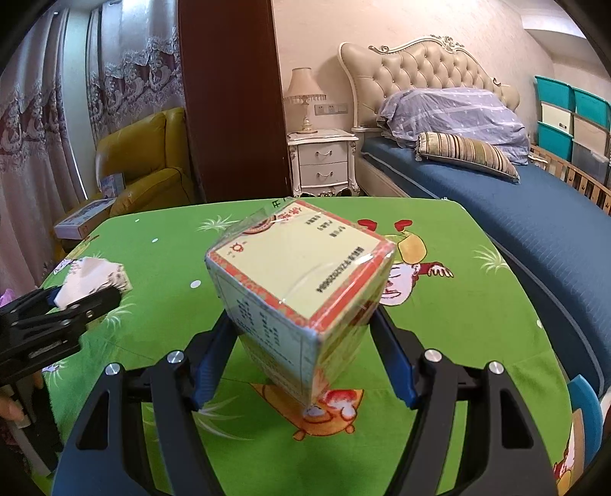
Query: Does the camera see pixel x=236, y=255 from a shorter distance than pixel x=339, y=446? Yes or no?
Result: yes
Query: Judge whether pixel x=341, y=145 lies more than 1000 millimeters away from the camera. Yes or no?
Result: yes
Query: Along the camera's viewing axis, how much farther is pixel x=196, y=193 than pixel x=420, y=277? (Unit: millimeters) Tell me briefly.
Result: Approximately 1372 millimeters.
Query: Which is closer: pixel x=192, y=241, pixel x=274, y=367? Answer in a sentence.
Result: Pixel x=274, y=367 is closer to the camera.
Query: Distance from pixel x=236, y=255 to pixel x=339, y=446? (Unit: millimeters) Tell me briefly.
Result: Just about 122 millimeters.
